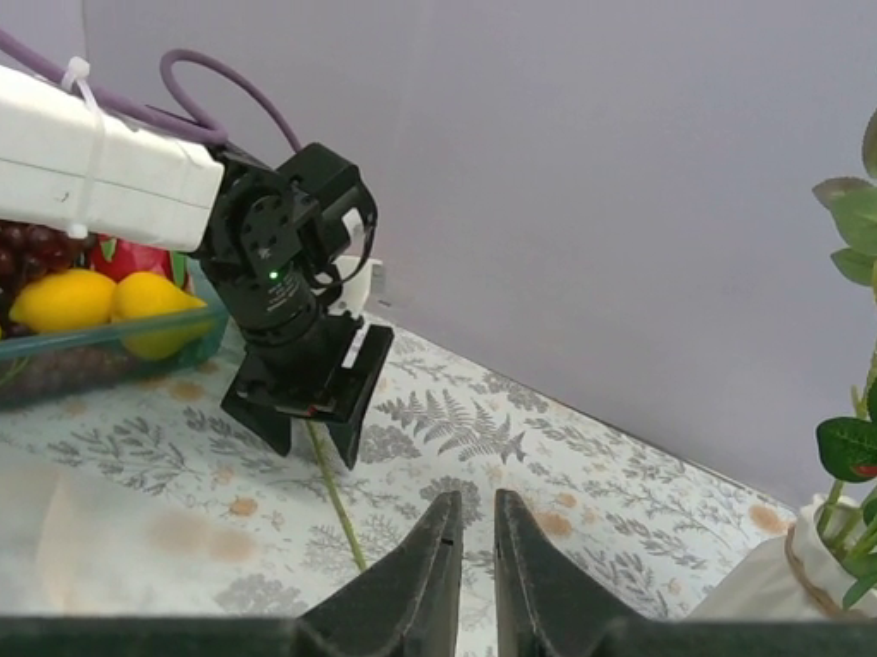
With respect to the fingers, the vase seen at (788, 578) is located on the right.
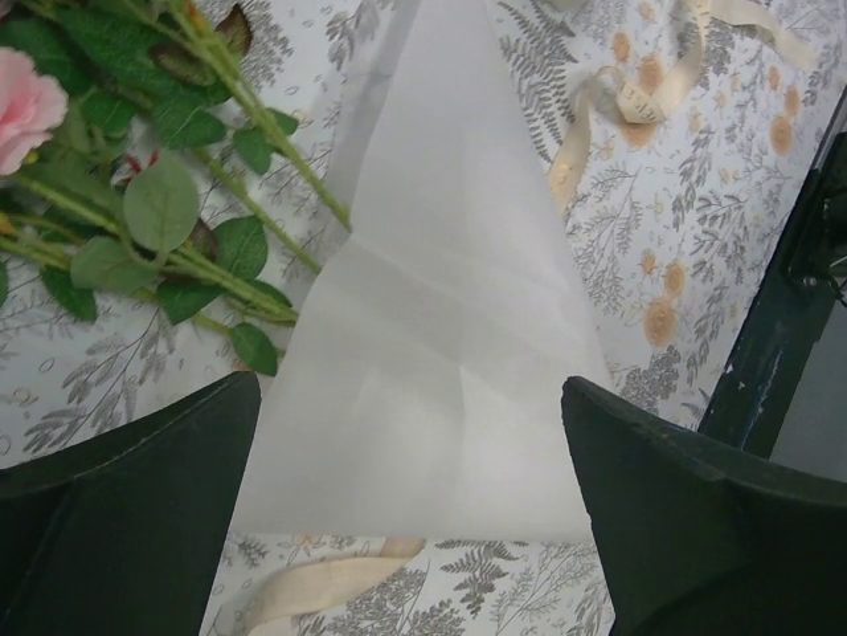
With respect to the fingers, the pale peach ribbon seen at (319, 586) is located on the left.
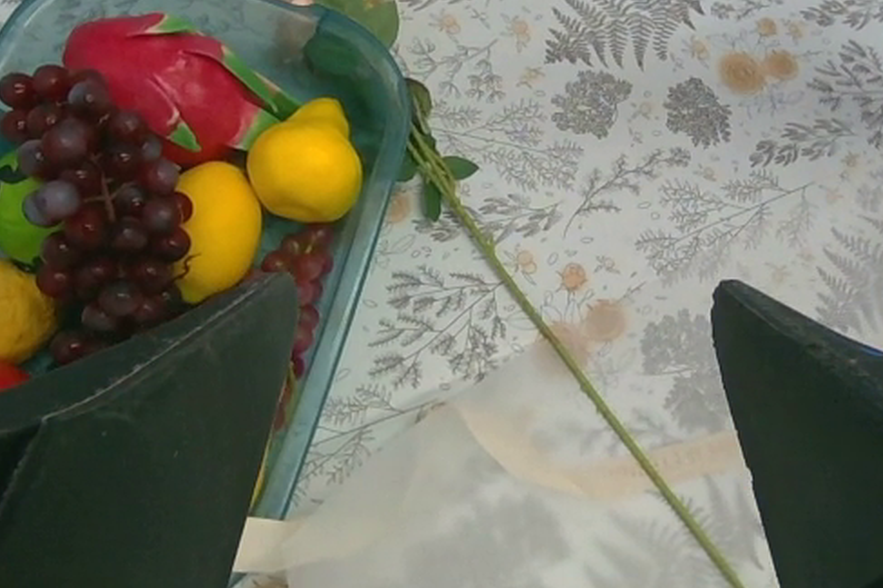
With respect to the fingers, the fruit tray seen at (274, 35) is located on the left.
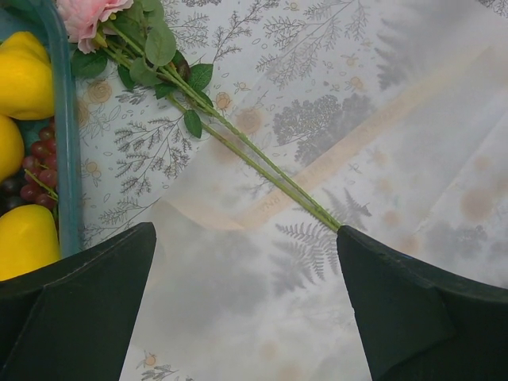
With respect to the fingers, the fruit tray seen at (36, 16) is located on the left.
